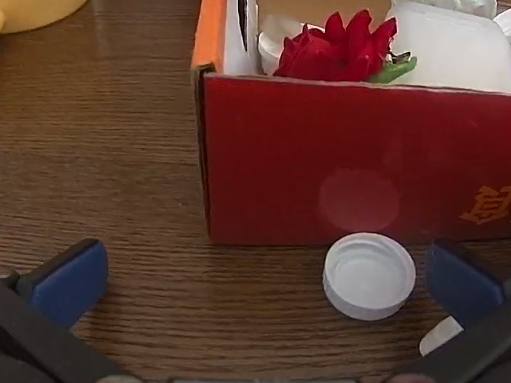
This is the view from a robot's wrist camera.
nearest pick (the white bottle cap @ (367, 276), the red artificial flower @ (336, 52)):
the white bottle cap
